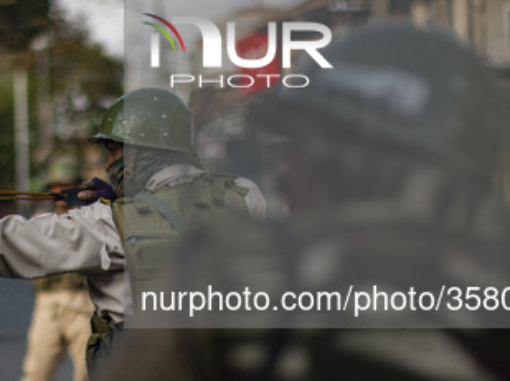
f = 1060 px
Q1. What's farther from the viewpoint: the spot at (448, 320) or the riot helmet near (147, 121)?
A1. The riot helmet near (147, 121)

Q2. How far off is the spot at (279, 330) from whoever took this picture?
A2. 1.79 m

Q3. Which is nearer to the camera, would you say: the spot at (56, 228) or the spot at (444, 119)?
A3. The spot at (444, 119)

